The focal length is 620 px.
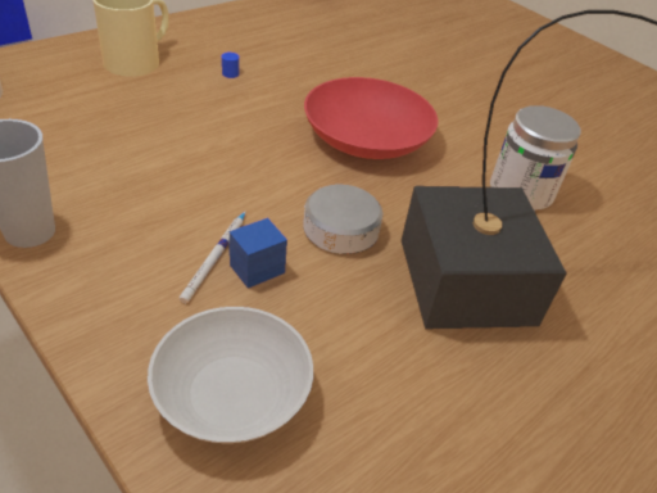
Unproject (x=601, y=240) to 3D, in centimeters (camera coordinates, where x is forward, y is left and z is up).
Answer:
(72.6, -32.4, 0.7)

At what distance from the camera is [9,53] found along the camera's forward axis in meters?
0.901

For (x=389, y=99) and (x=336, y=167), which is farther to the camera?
(x=389, y=99)

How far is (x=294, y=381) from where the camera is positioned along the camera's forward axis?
0.521 m

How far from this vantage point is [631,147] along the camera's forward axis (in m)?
0.889

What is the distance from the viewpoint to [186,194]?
2.336 ft

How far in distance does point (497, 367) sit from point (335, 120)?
16.68 inches

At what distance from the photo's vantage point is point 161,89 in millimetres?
873

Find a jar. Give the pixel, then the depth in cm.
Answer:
(537,153), 69.5 cm

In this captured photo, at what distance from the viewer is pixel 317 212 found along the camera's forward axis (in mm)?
657

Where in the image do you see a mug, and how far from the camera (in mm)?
(128,30), 845 mm

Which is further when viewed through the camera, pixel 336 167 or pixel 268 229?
pixel 336 167

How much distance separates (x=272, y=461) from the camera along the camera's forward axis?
485 millimetres

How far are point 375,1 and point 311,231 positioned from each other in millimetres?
695

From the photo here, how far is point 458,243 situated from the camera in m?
0.574

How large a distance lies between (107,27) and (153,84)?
9.1 centimetres

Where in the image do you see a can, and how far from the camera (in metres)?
[341, 218], 0.653 metres

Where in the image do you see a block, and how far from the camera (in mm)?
(257, 252), 589 mm

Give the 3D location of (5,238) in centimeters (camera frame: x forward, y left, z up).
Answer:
(62.5, 32.0, 0.8)

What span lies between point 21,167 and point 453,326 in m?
0.424
